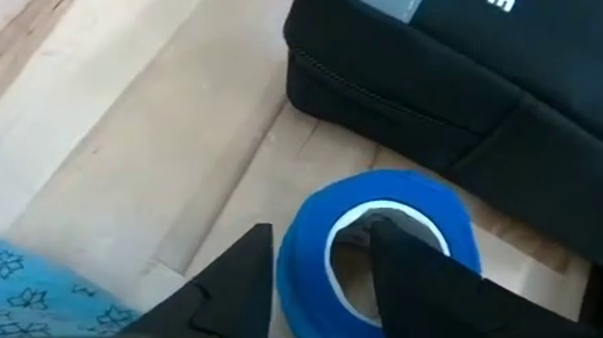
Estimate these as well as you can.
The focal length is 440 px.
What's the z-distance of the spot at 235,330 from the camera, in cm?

6.3 cm, roughly.

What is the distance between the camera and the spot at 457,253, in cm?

The camera is 11.0 cm from the spot at 457,253.

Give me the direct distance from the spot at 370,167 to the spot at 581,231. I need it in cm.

Roughly 7.2 cm in a straight line.

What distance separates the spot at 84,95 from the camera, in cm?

It's 16.2 cm away.

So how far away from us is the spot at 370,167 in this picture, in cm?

Close to 16.8 cm.

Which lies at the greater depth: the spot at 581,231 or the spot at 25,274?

The spot at 581,231 is further.

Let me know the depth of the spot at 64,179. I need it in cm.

15.0 cm, roughly.

